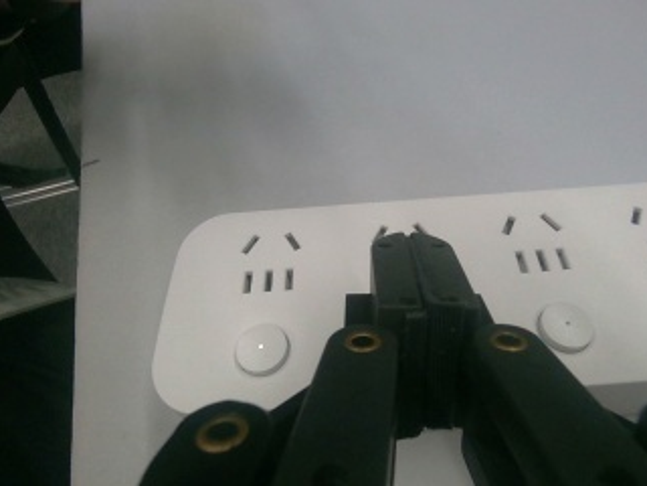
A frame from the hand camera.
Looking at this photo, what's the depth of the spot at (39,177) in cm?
125
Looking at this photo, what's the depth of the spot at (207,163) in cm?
22
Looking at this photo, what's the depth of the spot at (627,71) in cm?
23
